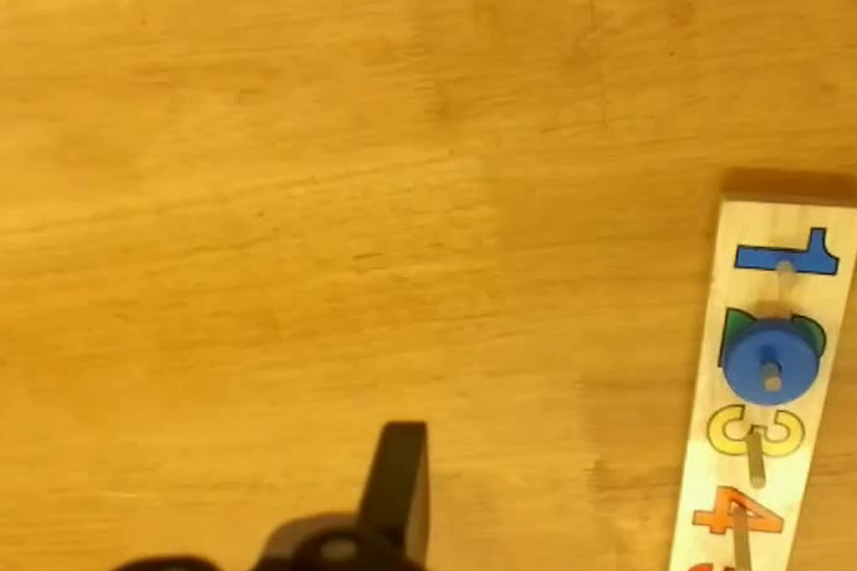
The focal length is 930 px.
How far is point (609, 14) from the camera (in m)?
0.339
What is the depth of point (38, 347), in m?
0.452
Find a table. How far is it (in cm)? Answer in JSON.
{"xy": [148, 312], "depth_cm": 43.3}
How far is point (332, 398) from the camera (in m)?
0.443
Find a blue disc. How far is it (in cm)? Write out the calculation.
Location: (752, 373)
Edge pixels: (734, 390), (806, 338)
Size in pixels = √((806 − 734)² + (390 − 338)²) = 89 px
Physical size ≈ 3.6 cm
Depth = focal length × physical size / size in pixels = 930 × 3.6 / 89 = 37.6 cm
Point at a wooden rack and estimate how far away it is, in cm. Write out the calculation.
Location: (809, 424)
Edge pixels: (693, 397), (820, 415)
Size in pixels = √((820 − 693)² + (415 − 397)²) = 128 px
Physical size ≈ 5.5 cm
Depth = focal length × physical size / size in pixels = 930 × 5.5 / 128 = 40.0 cm
